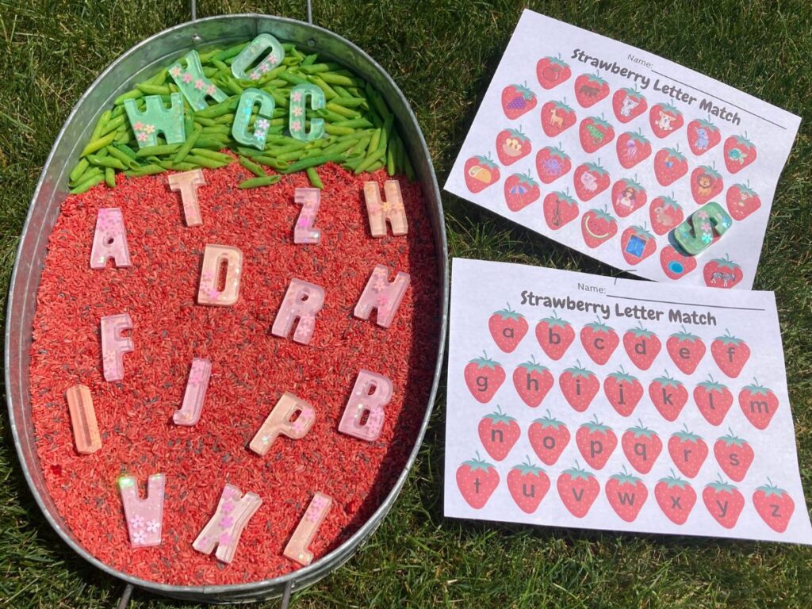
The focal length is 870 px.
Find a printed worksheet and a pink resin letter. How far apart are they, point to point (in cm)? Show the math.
Printed worksheet: at (625, 157), depth ≈ 77.9 cm
Pink resin letter: at (227, 522), depth ≈ 66.1 cm
Gap in the image plane ≈ 44.7 cm
Depth gap = 77.9 - 66.1 = 11.8 cm
Total distance = sqrt(gap in the image plane^2 + depth gap^2) = sqrt(44.7^2 + 11.8^2) = 46.2 cm
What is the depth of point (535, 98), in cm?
78.5
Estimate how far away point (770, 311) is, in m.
0.764
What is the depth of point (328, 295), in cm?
71.6
